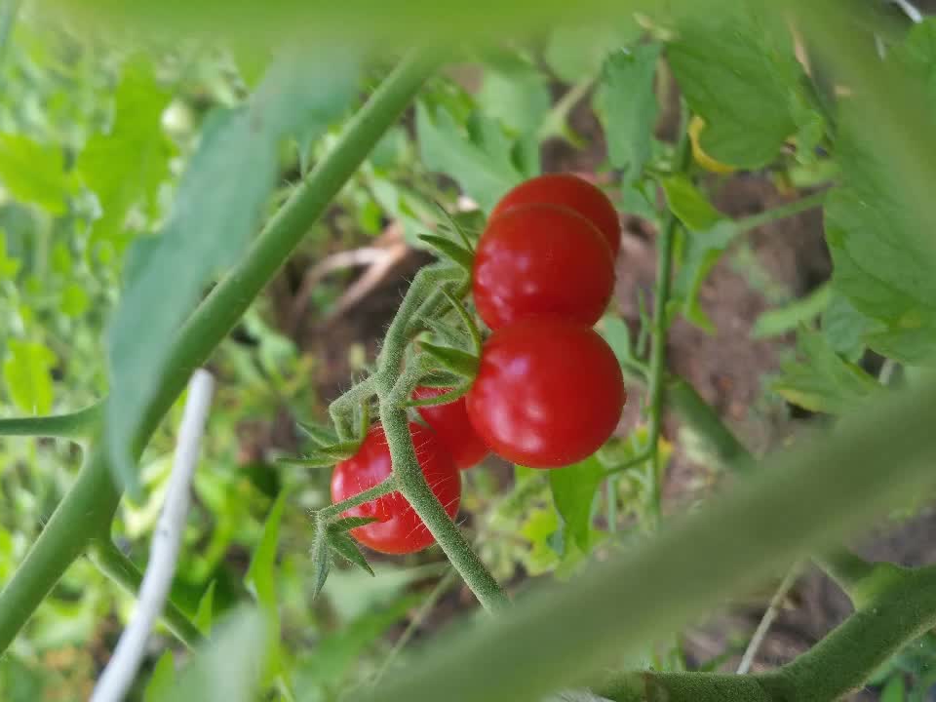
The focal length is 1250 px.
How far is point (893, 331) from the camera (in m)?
0.201
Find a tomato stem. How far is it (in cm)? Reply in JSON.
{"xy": [9, 426], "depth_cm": 22.5}
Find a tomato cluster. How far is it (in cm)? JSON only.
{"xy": [518, 361], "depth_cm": 20.8}
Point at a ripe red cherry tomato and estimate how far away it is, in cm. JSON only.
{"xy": [546, 392], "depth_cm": 20.3}
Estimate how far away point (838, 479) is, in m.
0.101
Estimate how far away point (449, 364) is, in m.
0.209
